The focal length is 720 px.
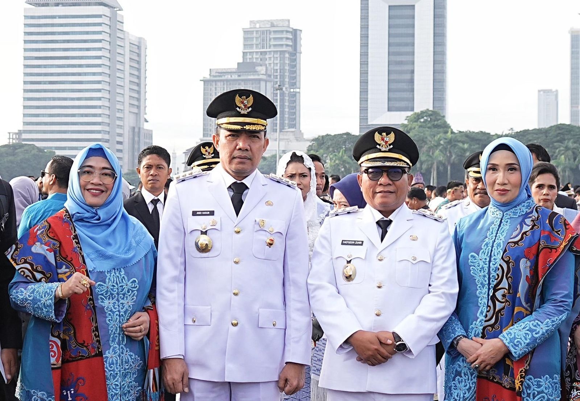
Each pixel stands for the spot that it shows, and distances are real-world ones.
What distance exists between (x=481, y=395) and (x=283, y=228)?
113 cm

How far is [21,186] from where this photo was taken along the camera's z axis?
5.73 meters

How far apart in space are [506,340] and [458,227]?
24.1 inches

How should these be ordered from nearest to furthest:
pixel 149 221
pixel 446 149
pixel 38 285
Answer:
pixel 38 285
pixel 149 221
pixel 446 149

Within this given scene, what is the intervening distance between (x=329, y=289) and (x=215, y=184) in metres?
0.68

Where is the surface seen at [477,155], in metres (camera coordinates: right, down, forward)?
(1.20, -0.29, 4.57)

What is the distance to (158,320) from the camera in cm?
308

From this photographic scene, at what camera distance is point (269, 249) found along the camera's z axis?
310 cm

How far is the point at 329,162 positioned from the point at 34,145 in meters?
28.2

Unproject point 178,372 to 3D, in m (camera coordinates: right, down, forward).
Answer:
(-0.46, 0.72, 2.97)

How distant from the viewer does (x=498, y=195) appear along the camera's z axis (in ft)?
10.5

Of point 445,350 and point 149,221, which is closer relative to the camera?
point 445,350

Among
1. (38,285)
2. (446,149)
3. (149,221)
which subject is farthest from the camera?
(446,149)

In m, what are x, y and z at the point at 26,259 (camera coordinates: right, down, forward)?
(-1.10, 0.24, 2.98)

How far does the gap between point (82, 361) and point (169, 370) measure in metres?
0.36

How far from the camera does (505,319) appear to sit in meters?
3.09

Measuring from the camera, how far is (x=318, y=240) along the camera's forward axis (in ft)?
10.8

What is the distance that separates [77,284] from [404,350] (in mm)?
1358

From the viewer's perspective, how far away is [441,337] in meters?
3.23

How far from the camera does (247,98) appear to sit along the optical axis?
10.6ft

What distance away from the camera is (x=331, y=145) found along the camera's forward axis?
6138 centimetres

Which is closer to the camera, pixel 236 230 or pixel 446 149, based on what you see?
pixel 236 230
